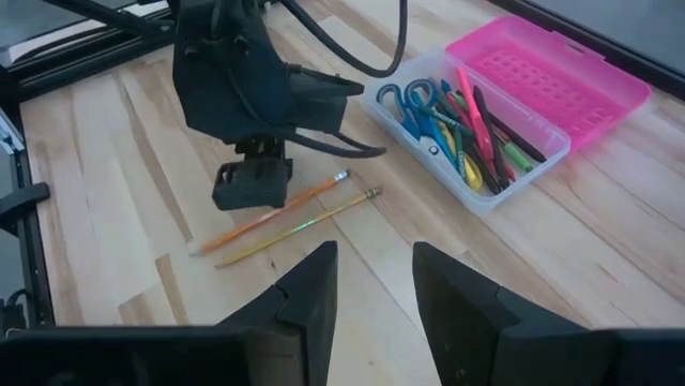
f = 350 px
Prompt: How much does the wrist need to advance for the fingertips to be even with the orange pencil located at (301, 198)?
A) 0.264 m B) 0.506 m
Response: A

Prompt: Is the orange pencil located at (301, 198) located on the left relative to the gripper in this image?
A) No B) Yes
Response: B

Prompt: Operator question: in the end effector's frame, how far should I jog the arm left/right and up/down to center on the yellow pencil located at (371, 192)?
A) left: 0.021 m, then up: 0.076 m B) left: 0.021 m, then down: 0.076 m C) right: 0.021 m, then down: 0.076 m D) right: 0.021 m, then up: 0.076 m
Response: C

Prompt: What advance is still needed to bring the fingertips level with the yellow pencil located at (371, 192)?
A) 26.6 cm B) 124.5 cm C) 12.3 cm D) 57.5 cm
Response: A

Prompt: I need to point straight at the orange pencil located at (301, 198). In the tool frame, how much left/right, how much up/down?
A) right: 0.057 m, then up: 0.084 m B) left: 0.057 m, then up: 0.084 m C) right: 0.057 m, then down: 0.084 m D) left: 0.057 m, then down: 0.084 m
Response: D

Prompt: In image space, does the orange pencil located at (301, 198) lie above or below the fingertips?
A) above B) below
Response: A

